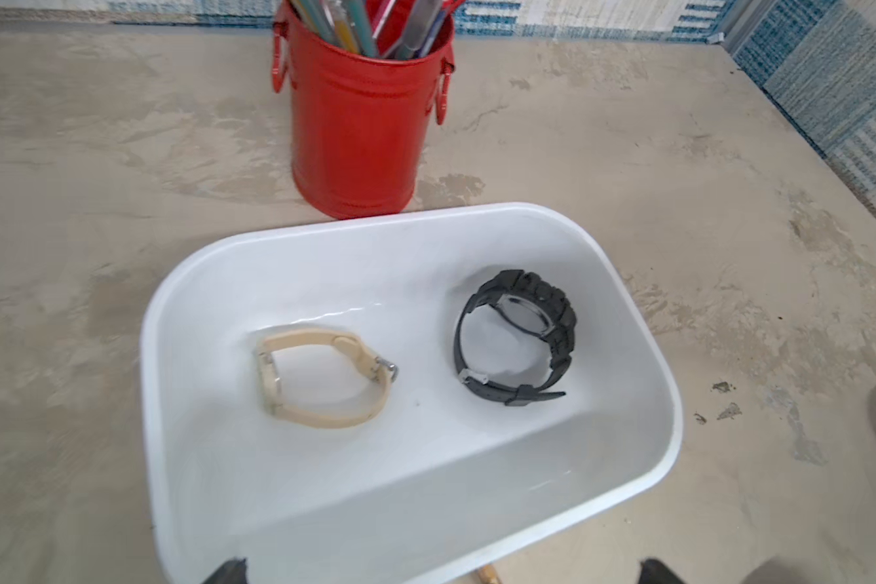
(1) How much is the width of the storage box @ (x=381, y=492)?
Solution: 16.6 centimetres.
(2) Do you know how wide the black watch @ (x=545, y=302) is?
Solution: 7.5 centimetres.
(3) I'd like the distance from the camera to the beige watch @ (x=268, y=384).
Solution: 23.0 centimetres.
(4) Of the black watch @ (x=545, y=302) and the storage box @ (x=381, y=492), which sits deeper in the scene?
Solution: The black watch.
